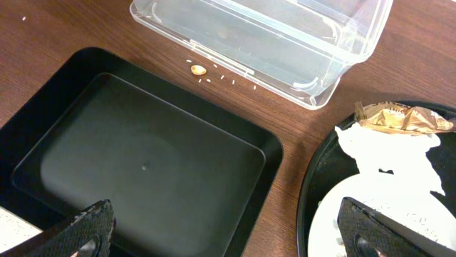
If the white tissue were picked up and set down at the black rectangular tray at (112, 138), which way would it have moved across the image: left or right? Left.
Would the small black tray at (331, 167) need to be nudged right or left to be horizontally centred in the image? Left.
